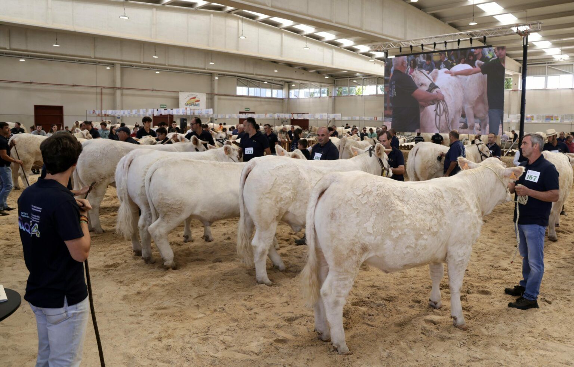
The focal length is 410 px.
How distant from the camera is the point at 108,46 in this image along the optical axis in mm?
23875

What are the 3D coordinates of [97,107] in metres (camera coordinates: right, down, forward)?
(-13.14, -5.23, 28.36)

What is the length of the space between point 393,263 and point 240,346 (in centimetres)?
155

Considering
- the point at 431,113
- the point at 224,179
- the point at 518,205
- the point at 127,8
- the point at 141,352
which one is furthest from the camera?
the point at 127,8

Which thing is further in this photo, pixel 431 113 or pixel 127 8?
pixel 127 8

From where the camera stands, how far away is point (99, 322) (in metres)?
4.13

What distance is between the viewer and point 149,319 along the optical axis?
4.22 meters

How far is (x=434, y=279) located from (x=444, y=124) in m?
11.0

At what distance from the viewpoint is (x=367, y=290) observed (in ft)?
16.3

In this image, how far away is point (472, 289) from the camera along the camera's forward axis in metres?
5.02

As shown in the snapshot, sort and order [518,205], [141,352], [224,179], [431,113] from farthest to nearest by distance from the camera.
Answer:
[431,113], [224,179], [518,205], [141,352]

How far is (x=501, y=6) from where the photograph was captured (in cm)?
1672

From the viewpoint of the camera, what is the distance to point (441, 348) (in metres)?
3.66

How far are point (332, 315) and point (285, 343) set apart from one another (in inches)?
24.4

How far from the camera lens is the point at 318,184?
356 cm

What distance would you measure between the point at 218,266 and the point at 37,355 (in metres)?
2.60

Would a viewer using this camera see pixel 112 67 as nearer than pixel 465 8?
No

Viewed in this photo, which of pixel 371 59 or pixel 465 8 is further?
pixel 371 59

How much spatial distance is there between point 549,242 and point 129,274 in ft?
22.6

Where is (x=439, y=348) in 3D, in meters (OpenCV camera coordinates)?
(1.36, 1.47, 3.66)

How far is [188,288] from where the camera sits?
4992 mm

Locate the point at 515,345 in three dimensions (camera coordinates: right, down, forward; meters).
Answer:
(2.08, 1.47, 3.72)

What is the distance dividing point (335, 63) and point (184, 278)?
22.7 m
